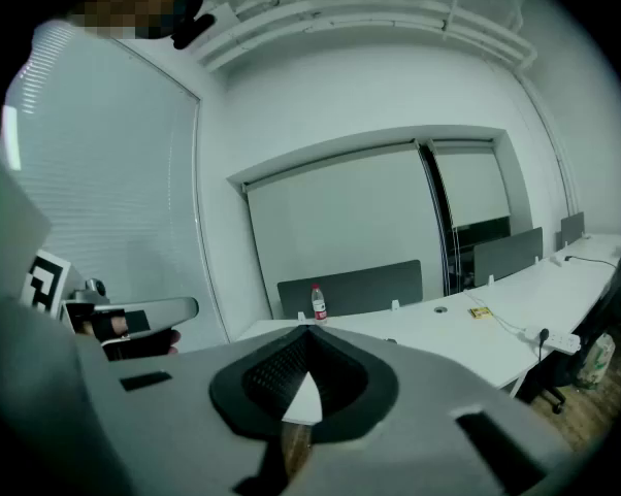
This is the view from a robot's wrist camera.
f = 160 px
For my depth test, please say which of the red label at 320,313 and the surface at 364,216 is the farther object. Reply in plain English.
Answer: Looks like the surface at 364,216.
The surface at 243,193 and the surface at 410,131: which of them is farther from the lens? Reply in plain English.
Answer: The surface at 243,193 is deeper.
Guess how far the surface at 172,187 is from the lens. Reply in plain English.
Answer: Approximately 60.5 centimetres.
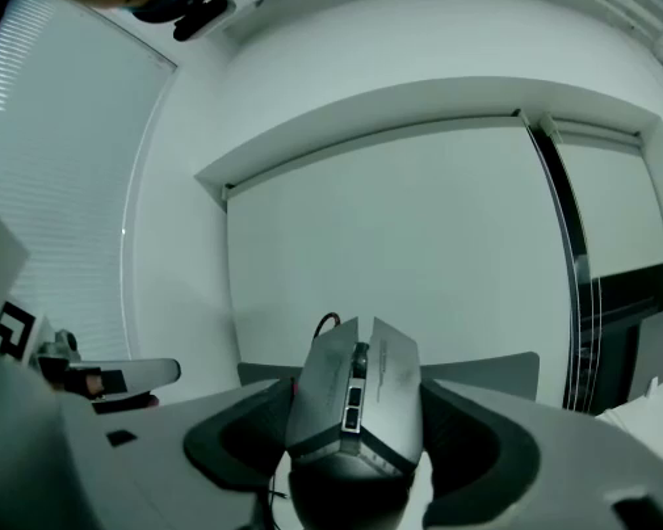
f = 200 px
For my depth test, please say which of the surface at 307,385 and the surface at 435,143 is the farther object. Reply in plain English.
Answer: Looks like the surface at 435,143.
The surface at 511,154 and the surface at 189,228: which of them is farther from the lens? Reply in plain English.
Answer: The surface at 189,228 is deeper.
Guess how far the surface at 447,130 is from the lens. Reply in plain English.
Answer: Approximately 54.9 centimetres.
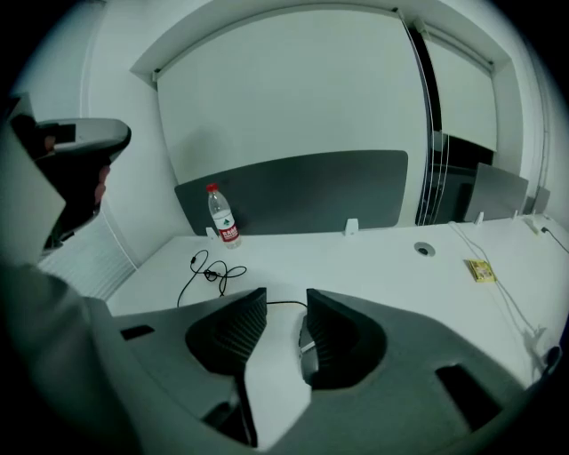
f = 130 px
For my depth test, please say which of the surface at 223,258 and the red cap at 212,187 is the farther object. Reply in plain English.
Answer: Looks like the surface at 223,258.
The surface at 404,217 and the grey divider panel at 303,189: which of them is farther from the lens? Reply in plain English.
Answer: The surface at 404,217 is deeper.
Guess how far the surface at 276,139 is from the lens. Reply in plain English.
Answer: Approximately 46.3 centimetres.
